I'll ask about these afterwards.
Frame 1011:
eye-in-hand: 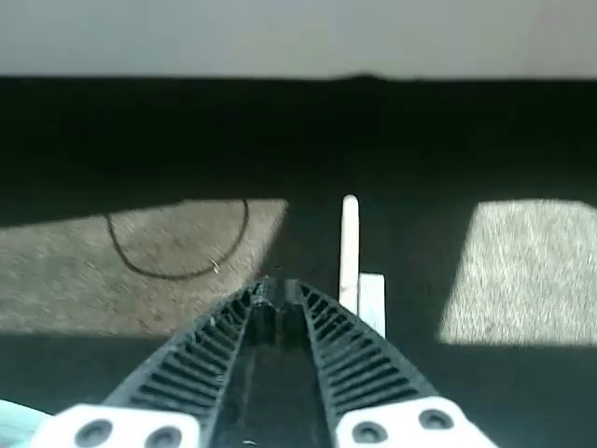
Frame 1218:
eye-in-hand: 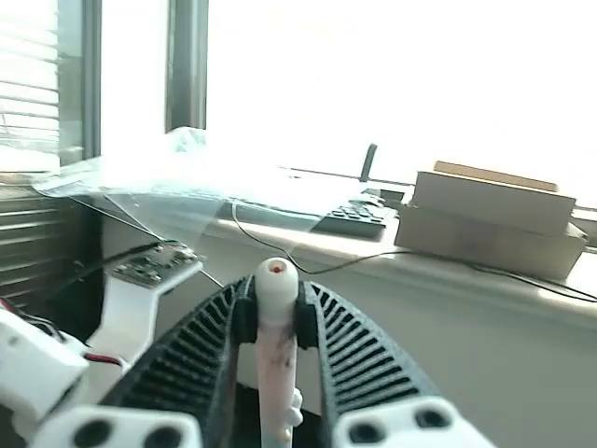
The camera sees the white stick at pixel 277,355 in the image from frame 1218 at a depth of 142 millimeters.
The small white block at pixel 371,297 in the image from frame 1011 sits 291 millimeters from the camera.
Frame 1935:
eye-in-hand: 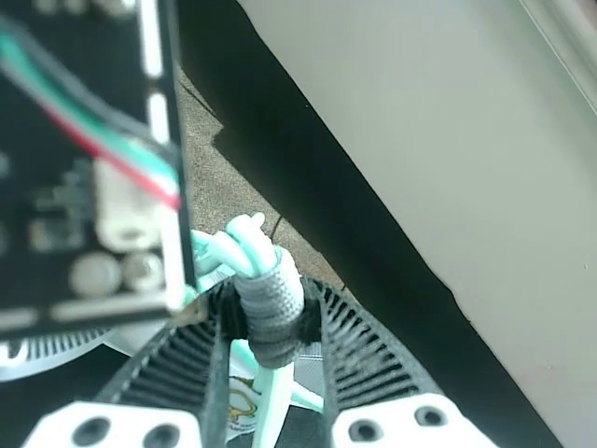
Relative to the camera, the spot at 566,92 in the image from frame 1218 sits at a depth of 771 millimeters.
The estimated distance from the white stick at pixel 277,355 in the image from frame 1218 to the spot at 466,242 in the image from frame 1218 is 436 millimeters.
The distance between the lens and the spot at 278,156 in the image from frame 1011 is 359 millimeters.
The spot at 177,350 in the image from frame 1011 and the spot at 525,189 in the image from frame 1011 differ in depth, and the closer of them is the spot at 177,350 in the image from frame 1011.
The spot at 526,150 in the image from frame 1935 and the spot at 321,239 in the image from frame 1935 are 214 millimeters apart.
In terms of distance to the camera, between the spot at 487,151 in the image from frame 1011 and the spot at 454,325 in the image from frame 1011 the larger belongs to the spot at 487,151 in the image from frame 1011.
